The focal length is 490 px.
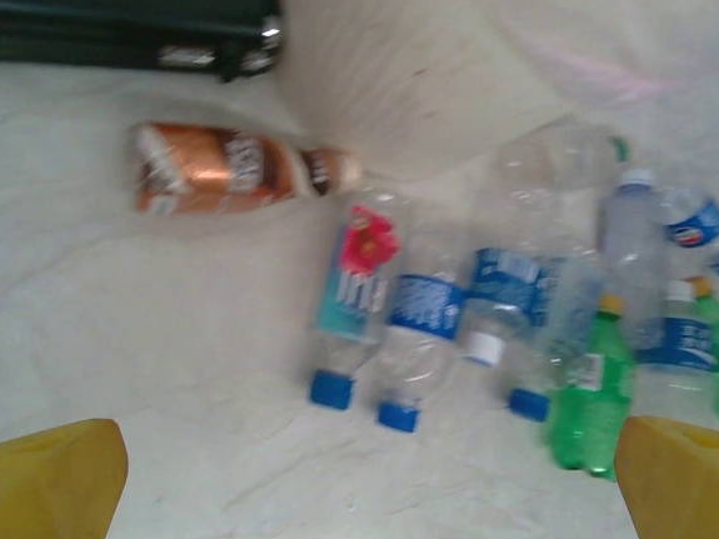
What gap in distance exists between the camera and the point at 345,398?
341mm

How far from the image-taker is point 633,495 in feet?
0.291

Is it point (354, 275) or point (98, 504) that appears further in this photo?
point (354, 275)

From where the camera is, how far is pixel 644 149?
571 millimetres

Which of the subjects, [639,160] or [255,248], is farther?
[639,160]

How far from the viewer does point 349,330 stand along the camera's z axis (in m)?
0.344

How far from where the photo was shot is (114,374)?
0.323 m

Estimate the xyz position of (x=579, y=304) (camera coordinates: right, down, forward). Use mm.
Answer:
(187, 30, 414)

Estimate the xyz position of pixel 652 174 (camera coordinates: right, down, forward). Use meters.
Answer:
(0.307, -0.100, 0.506)

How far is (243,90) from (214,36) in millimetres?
64

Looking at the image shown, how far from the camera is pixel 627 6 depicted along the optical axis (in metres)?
0.183

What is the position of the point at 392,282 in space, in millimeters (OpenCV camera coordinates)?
(24, 9, 356)

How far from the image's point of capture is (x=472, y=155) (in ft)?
1.247

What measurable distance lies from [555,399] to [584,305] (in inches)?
3.72

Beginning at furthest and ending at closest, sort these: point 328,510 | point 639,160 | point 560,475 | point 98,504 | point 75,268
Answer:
1. point 639,160
2. point 560,475
3. point 328,510
4. point 75,268
5. point 98,504

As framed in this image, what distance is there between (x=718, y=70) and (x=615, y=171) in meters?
0.294

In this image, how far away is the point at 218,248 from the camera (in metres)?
0.361

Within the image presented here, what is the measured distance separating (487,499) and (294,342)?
214 mm

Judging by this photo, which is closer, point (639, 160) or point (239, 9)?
point (239, 9)

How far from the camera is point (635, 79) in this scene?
0.232m

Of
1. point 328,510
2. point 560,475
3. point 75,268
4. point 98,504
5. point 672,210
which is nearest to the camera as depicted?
point 98,504

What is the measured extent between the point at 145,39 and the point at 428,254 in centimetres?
24.6

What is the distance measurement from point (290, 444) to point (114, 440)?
0.285 m
